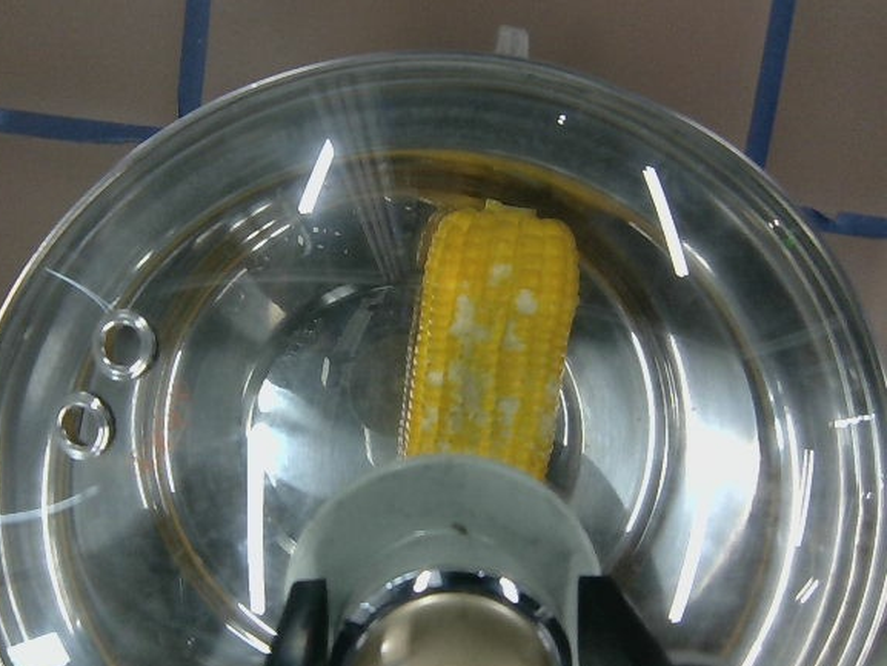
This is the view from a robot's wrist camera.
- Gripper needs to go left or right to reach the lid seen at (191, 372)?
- left
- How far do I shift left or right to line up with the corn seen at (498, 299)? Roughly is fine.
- right by 2 cm
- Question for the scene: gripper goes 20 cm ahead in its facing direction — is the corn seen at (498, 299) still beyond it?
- no
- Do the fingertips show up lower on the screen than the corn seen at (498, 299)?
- yes
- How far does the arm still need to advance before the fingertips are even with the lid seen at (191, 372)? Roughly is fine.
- 9 cm
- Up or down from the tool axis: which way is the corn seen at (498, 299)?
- up
